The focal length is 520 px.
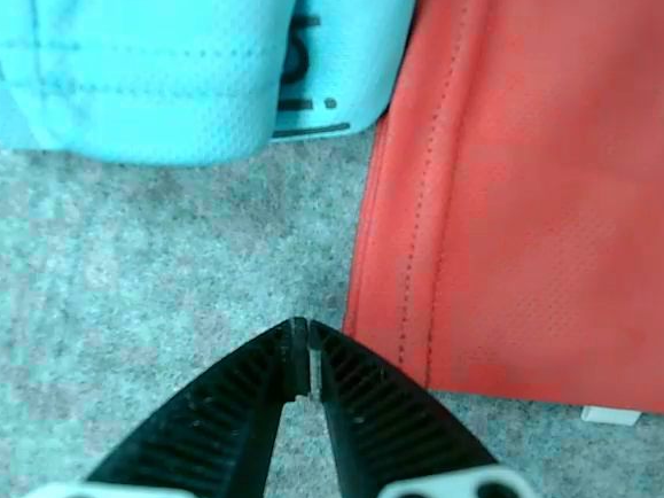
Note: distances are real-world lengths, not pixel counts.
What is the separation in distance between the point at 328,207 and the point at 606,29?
0.073 meters

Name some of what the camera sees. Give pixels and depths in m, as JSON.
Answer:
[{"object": "teal shirt", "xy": [180, 59], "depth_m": 0.087}, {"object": "white tag", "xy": [610, 415], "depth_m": 0.138}, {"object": "red shirt", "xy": [548, 186], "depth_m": 0.123}]

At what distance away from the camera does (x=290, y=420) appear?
137mm

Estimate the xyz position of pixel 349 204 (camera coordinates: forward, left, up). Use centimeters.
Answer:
(12.7, -0.4, 1.1)

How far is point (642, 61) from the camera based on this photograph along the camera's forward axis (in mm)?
119

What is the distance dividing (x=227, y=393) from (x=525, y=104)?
0.089m

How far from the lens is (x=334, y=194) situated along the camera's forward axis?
0.126 m

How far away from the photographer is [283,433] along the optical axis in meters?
0.138

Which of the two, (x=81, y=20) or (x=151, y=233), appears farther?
(x=151, y=233)

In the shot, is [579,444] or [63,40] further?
[579,444]

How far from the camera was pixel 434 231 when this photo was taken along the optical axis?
0.121 metres

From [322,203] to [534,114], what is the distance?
53 millimetres

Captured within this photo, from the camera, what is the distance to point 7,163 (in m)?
0.123

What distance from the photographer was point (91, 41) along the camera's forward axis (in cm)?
8.6

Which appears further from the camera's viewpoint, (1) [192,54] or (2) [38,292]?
(2) [38,292]

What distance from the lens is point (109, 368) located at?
0.133 metres

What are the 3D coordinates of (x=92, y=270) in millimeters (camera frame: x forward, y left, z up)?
(128, 59, -5)

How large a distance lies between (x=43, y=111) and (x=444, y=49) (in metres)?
0.080
